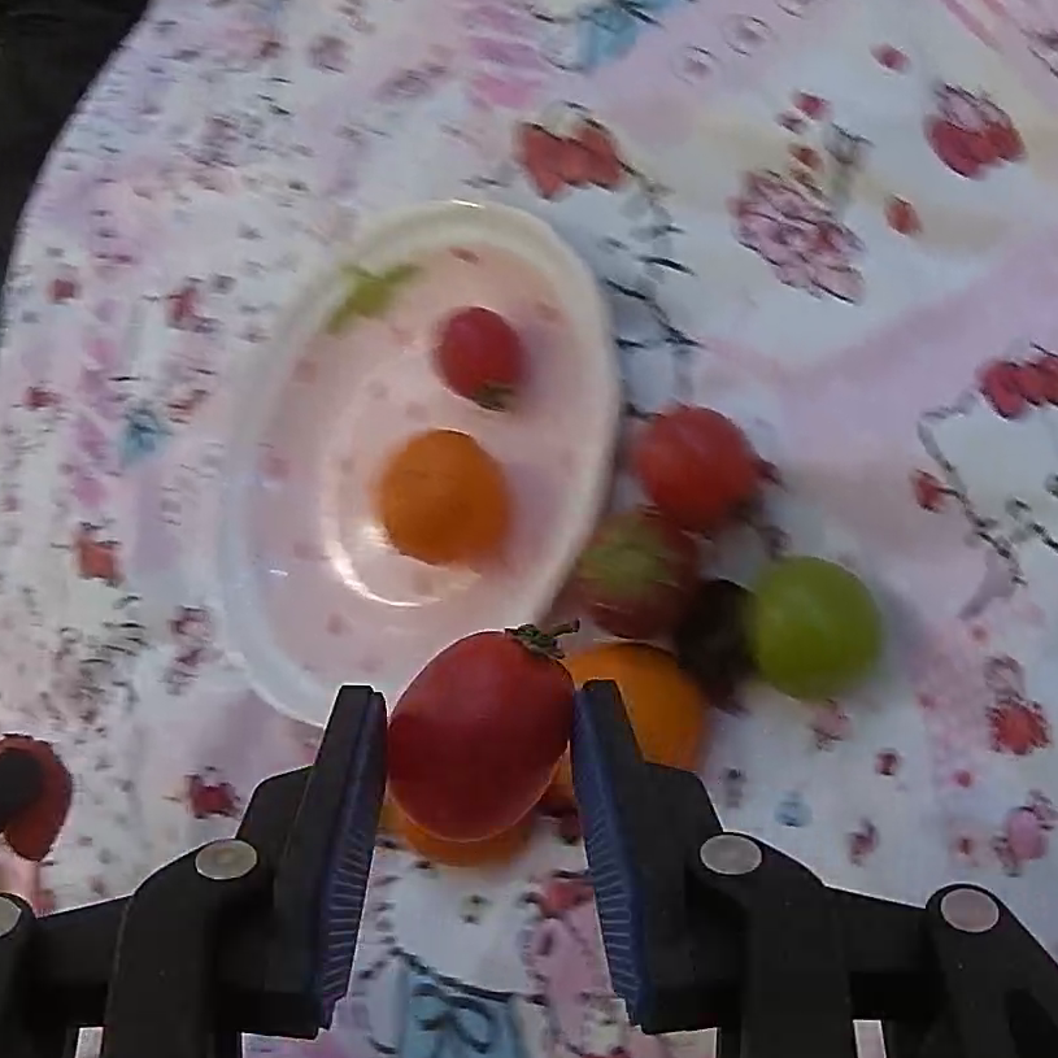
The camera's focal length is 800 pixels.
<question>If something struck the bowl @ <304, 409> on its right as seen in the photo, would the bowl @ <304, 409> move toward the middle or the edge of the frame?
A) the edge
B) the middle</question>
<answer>A)</answer>
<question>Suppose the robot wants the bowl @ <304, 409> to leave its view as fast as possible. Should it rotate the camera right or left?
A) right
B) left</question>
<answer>A)</answer>
